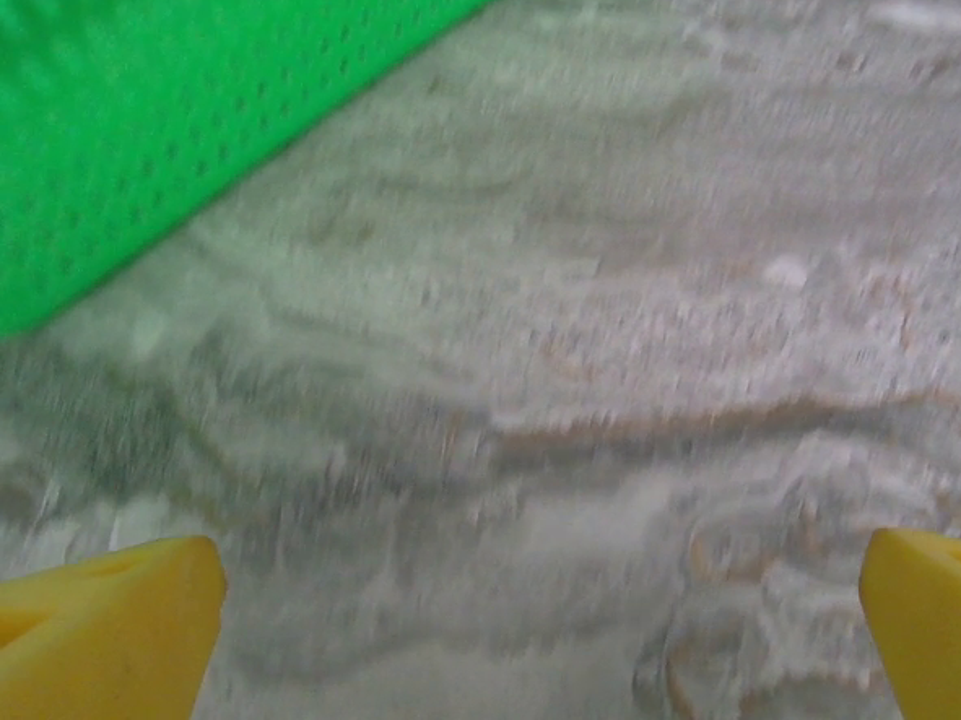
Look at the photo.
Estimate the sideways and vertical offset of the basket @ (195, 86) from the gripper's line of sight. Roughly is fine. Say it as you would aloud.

left by eight centimetres, up by six centimetres

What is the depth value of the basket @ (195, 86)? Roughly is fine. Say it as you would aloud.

fifteen centimetres

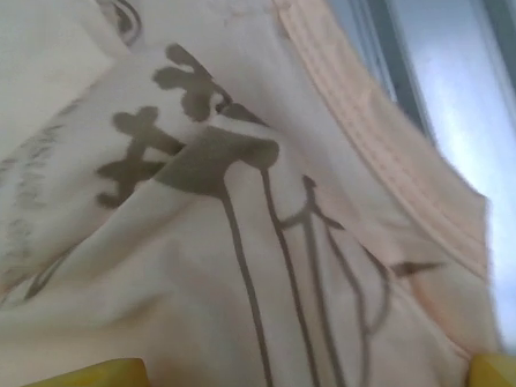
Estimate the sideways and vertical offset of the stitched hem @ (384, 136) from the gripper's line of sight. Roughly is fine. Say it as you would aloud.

right by two centimetres, up by four centimetres

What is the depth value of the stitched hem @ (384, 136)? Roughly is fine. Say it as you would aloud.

eleven centimetres

